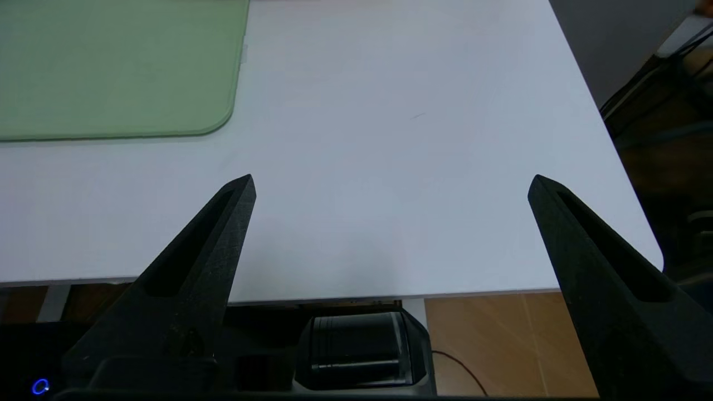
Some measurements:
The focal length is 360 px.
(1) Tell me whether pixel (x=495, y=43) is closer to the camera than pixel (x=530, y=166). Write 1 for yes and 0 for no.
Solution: 0
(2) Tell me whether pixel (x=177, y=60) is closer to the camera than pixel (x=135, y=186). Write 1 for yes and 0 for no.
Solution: 0
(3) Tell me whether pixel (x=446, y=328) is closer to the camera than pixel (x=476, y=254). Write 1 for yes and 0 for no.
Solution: 0
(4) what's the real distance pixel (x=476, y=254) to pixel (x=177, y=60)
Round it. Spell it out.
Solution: Thirty-nine centimetres
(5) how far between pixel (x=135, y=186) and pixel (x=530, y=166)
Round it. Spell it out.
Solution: Thirty-nine centimetres
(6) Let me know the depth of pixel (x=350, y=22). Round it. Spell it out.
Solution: Forty-six centimetres
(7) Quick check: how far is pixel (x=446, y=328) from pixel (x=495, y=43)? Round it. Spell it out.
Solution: Eighty-four centimetres
